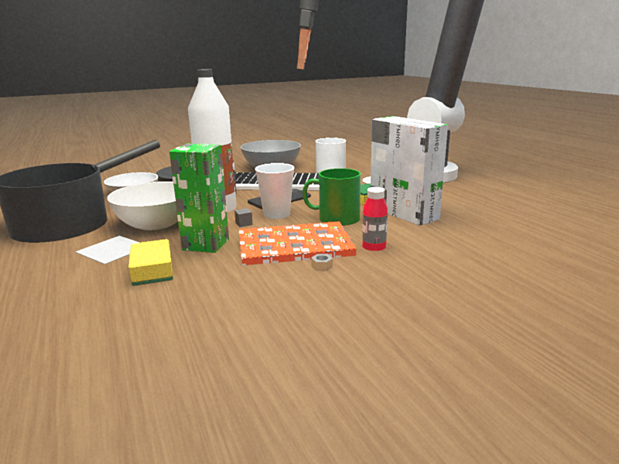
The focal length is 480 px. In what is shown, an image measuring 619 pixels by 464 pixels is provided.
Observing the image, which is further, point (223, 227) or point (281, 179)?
point (281, 179)

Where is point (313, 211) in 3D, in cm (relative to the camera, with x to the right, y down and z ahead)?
(1.0, -4.7, 110.5)

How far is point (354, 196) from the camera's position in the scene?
100.5 centimetres

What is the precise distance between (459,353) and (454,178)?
0.802m

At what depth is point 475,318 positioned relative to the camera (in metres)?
0.673

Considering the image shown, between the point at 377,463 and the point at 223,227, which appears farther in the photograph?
the point at 223,227

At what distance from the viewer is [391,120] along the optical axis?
3.378 ft

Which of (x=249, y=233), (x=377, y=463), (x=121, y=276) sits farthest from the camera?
(x=249, y=233)

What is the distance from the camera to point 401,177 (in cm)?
101.7

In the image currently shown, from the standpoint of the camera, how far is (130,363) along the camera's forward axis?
1.943ft

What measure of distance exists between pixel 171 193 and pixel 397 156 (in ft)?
1.685

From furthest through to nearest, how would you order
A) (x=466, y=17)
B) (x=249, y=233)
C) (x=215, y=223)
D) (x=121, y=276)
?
1. (x=466, y=17)
2. (x=249, y=233)
3. (x=215, y=223)
4. (x=121, y=276)

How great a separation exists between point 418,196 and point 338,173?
0.185m

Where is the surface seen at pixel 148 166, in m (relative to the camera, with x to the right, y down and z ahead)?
(-0.512, -0.209, 1.539)

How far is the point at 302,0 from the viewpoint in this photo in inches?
59.78

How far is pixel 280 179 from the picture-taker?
1.023m

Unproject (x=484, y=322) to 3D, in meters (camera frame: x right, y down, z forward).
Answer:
(0.241, 0.124, 0.663)

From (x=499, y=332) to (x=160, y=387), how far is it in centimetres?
43.3

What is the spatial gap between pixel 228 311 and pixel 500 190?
82.8 cm

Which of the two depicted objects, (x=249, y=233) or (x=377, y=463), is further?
(x=249, y=233)

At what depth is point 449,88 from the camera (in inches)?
48.03

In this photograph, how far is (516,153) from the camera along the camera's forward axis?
5.283ft

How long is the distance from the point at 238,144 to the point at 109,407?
1427mm
